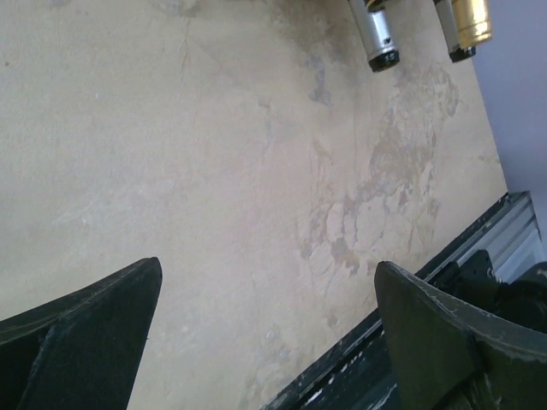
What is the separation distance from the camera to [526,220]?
25.51 inches

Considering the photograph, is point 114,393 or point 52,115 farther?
point 52,115

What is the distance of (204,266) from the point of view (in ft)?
1.034

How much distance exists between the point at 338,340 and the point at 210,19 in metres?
0.342

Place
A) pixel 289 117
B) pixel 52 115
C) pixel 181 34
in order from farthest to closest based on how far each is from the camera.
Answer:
1. pixel 289 117
2. pixel 181 34
3. pixel 52 115

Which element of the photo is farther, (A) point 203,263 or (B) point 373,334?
(B) point 373,334

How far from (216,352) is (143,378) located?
61 mm

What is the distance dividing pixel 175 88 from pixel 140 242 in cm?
13.1

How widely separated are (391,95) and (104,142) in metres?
0.351

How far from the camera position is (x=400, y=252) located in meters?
0.456

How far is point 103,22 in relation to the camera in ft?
0.939

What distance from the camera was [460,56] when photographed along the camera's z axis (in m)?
0.422

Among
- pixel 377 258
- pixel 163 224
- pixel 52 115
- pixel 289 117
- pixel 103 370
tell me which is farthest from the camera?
pixel 377 258

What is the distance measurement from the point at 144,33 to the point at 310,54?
0.176m

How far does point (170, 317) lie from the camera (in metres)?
0.297

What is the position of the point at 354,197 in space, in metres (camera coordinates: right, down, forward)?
(0.093, -0.009, 0.420)

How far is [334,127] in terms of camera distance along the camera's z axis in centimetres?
41.0

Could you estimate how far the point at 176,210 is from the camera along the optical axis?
1.004ft

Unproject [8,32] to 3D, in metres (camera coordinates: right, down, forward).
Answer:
(-0.179, -0.116, 0.253)

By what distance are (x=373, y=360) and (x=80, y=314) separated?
385mm

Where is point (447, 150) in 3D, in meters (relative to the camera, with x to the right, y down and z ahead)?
(0.255, -0.080, 0.531)

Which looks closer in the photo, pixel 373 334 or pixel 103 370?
pixel 103 370

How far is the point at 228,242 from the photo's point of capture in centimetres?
33.0
